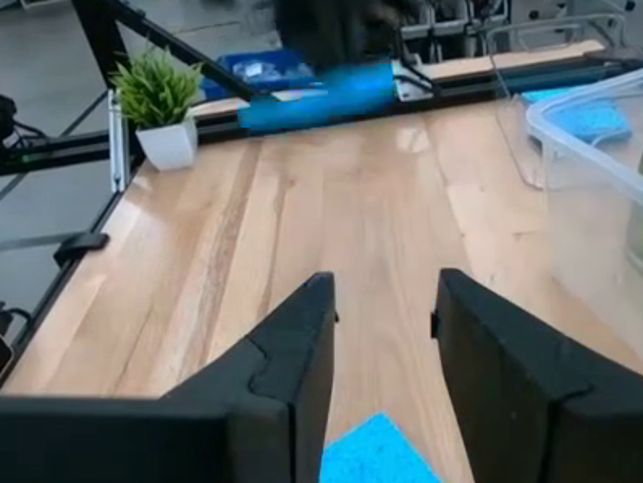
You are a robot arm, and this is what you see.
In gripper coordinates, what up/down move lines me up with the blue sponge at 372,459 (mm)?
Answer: down: 210 millimeters
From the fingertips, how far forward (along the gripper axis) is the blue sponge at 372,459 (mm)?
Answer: 151 millimeters
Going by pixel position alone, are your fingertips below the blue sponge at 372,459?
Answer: no
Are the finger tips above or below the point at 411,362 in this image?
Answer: above
